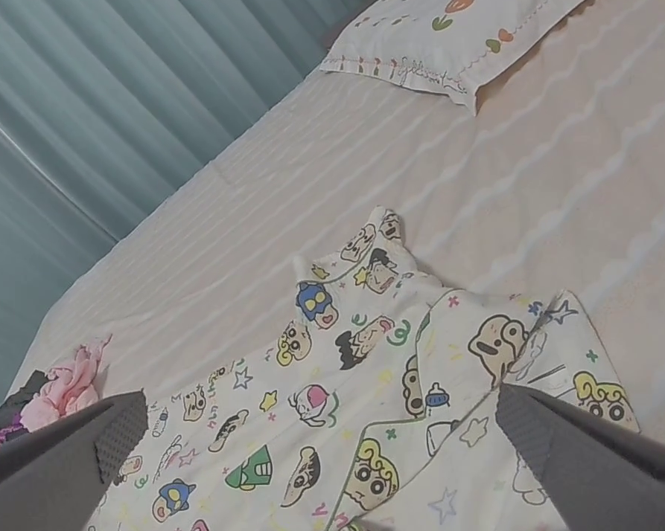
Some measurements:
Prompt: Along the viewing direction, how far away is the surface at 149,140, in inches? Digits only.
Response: 58.6

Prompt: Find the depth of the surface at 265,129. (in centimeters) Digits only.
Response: 109.6

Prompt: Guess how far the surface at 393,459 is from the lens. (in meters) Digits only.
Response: 0.258

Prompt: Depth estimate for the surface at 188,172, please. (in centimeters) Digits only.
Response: 161.2

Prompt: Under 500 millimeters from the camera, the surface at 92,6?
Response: no

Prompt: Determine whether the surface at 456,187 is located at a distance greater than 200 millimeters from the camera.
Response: yes

